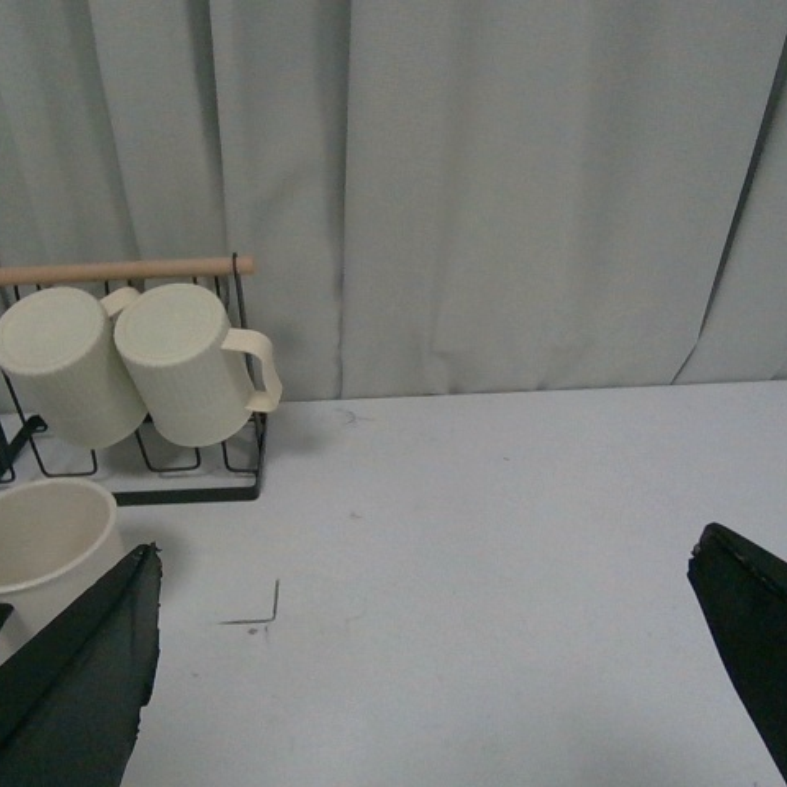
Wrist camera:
Measured across, the cup seen at column 179, row 348 comes to 3.4 inches.
The distance from the camera to the cup seen at column 179, row 348 is 16.4 inches.
The actual distance between the rack seen at column 172, row 479 and the cup seen at column 179, row 348 is close to 6.1 inches.
